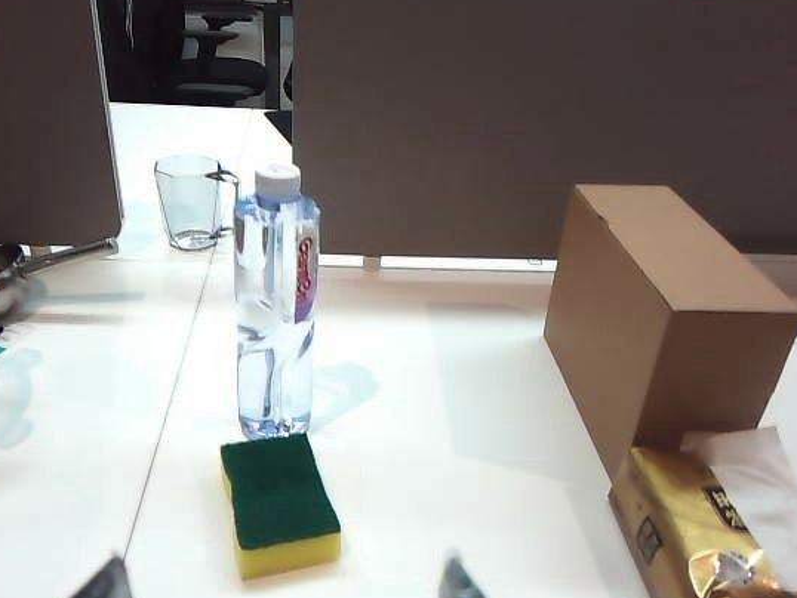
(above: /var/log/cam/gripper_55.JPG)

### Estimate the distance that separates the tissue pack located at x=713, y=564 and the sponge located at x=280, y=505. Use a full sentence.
Measured point to point, the tissue pack located at x=713, y=564 and the sponge located at x=280, y=505 are 0.277m apart.

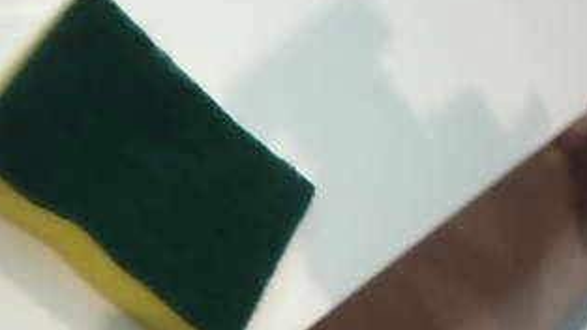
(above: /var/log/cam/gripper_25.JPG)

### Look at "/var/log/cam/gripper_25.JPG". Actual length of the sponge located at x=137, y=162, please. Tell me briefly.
Tip to tip, the sponge located at x=137, y=162 measures about 0.102m.

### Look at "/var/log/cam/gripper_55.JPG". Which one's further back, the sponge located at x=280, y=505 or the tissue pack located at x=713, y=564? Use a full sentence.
Out of the sponge located at x=280, y=505 and the tissue pack located at x=713, y=564, the one further from the camera is the sponge.

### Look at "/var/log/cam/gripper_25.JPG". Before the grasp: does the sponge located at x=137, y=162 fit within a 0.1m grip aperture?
Yes.

